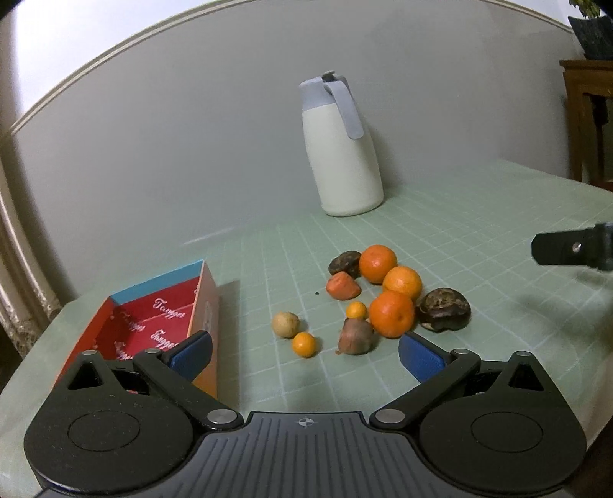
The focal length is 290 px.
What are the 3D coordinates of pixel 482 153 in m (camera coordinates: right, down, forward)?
(0.494, -0.314, 0.656)

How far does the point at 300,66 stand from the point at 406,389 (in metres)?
0.63

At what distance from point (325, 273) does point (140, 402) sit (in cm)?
32.0

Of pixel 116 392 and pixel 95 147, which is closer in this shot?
pixel 116 392

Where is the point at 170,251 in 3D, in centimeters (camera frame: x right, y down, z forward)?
(-32.8, -3.3, 63.3)

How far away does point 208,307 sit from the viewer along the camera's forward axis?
0.31 metres

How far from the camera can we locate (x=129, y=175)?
54.7cm

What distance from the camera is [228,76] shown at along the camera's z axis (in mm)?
504

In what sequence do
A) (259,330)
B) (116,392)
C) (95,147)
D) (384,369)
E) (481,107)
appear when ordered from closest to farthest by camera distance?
(116,392) < (384,369) < (259,330) < (95,147) < (481,107)

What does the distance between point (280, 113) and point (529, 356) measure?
2.018ft

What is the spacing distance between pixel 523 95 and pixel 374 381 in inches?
38.58

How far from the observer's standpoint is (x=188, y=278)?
369 mm

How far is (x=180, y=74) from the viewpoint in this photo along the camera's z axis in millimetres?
481

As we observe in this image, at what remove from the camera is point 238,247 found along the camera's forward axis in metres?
0.55

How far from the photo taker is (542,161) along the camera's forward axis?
2.267 feet

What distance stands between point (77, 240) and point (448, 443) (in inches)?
32.67

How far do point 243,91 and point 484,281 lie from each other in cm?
57.1

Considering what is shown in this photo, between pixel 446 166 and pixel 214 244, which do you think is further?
pixel 446 166

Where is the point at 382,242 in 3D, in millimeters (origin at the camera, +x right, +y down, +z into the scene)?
(109, -32, 405)

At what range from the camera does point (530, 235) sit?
0.30 meters

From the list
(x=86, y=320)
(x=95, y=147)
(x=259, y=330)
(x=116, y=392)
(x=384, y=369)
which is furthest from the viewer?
(x=95, y=147)

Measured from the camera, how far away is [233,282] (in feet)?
1.37

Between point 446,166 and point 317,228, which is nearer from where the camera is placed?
point 317,228
